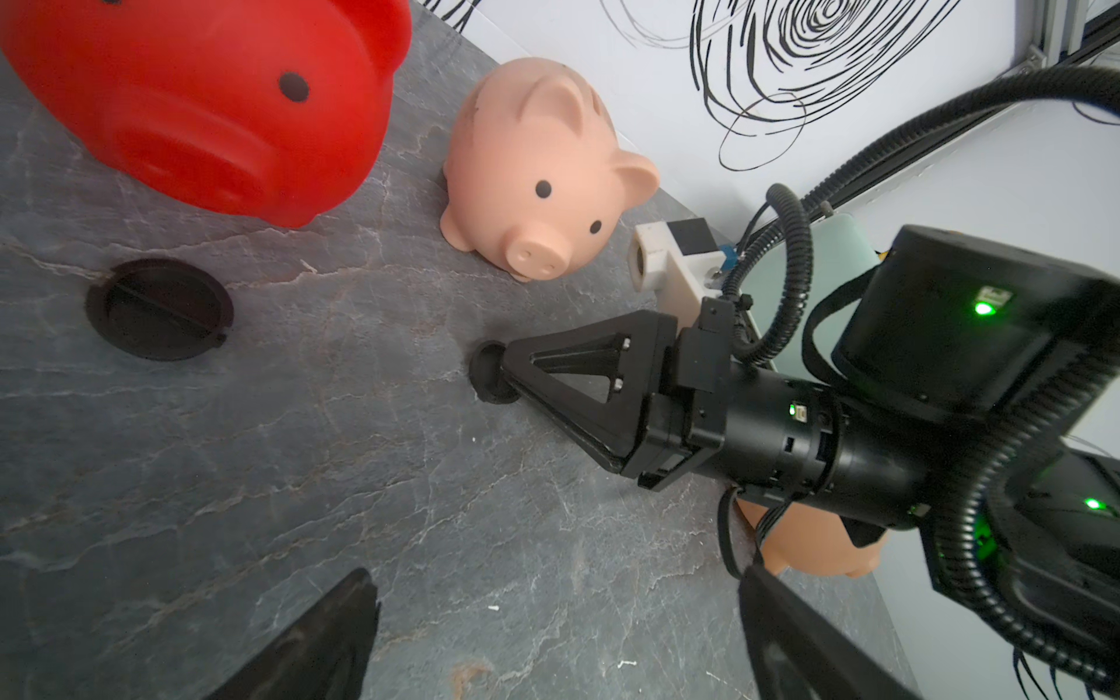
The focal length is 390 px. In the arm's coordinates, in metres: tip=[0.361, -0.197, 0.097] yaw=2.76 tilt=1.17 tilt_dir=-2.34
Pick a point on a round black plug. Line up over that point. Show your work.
Round black plug: pixel (160, 310)
Where the gripper would land: (401, 590)
Gap right in the image ~ -0.103 m
Gap up in the image ~ 0.076 m
Image right, in the arm's axes = (cos(yaw), sin(yaw)) = (cos(2.76), sin(2.76)) = (-0.928, 0.372)
Image up, in the arm's axes = (-sin(yaw), cos(yaw)) = (-0.372, -0.928)
Move = gap right * image right + gap up * image up = -0.103 * (-0.928, 0.372) + 0.076 * (-0.372, -0.928) = (0.067, -0.109) m
New position = tip + move = (0.361, -0.197) + (0.067, -0.109) = (0.428, -0.306) m
Length of the move = sqrt(0.067**2 + (-0.109)**2) = 0.128 m
Already lined up (within 0.02 m)? 0.128 >= 0.02, so no
